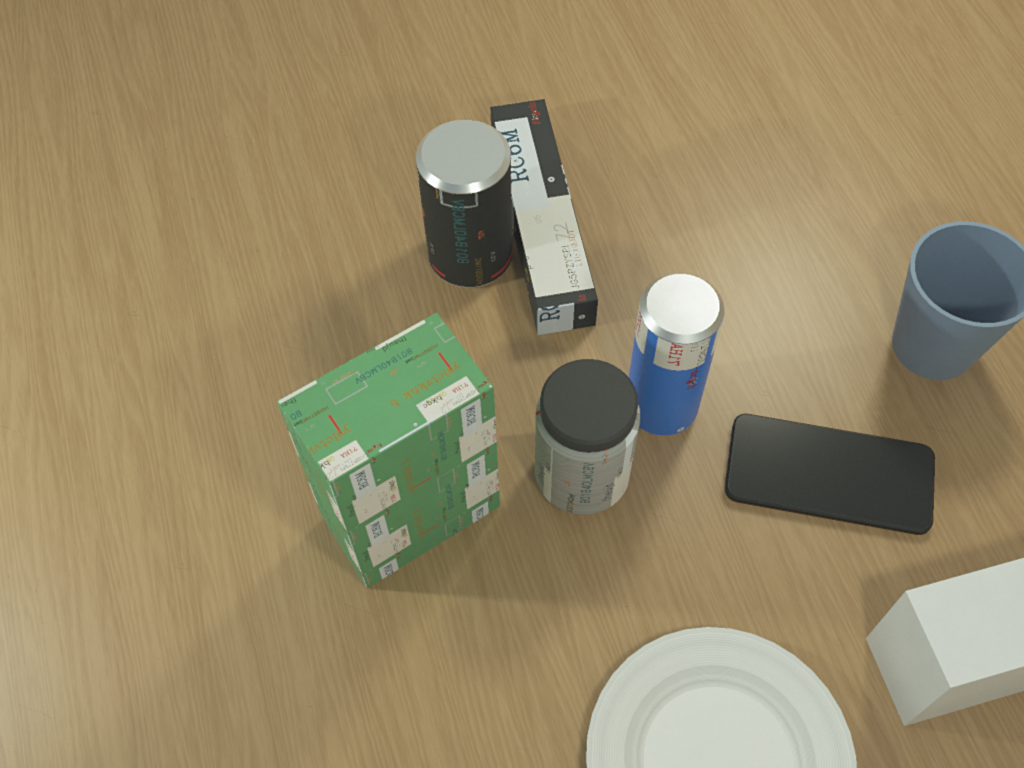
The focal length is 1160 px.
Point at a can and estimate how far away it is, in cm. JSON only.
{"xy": [674, 350], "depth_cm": 72.2}
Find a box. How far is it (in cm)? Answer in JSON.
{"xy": [545, 222], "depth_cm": 87.8}
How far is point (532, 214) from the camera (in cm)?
88.2
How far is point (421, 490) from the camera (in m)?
0.70
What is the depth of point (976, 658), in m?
0.65
